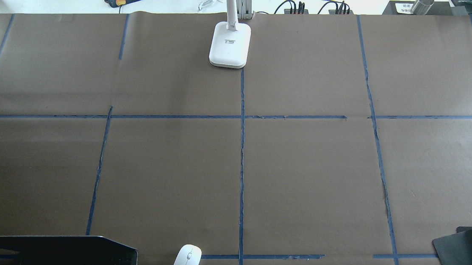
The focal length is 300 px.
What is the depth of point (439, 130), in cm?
88.9
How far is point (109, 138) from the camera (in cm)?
86.4
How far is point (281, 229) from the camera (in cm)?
78.5
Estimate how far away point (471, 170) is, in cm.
85.1
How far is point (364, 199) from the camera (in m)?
0.82
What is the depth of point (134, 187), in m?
0.82
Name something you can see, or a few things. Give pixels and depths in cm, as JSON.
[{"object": "black mouse pad", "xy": [467, 263], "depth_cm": 75.8}, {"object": "white computer mouse", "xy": [187, 259], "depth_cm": 73.2}, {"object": "black power strip", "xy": [342, 10], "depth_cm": 112.2}, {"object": "white desk lamp", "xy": [229, 48], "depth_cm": 96.3}, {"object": "silver metal cylinder", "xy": [421, 7], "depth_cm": 107.5}]
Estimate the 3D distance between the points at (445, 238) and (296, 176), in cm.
41.8
